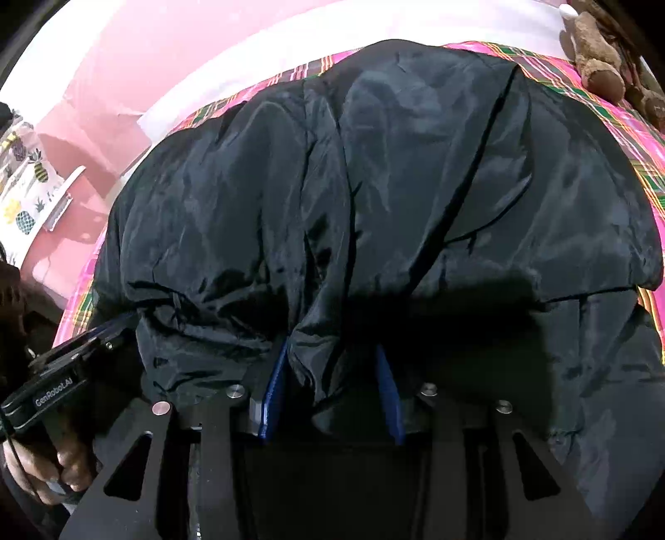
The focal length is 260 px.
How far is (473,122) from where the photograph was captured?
7.6 centimetres

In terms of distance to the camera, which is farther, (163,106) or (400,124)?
(163,106)

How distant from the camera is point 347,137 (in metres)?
0.090

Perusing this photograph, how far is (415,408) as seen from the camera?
0.065 meters

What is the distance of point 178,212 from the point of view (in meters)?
0.113

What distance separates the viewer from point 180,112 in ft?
1.975

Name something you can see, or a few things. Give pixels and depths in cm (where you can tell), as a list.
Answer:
- stuffed toy [594,62]
- black puffy jacket [416,166]: 8.5 cm

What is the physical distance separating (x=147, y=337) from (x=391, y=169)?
0.157m

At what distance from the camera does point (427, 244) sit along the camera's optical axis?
0.281 feet

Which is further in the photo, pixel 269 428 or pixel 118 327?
pixel 118 327

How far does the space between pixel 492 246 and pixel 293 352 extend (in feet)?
0.294

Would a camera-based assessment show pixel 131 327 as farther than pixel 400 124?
Yes

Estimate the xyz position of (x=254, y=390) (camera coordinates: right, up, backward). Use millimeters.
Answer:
(-24, -35, -72)

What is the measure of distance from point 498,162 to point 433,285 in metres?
0.059

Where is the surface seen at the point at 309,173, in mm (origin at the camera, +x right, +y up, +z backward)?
(-8, 41, -93)

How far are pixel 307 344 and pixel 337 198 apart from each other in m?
0.056

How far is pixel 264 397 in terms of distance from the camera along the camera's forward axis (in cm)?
6.9

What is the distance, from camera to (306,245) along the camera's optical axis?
0.096 metres
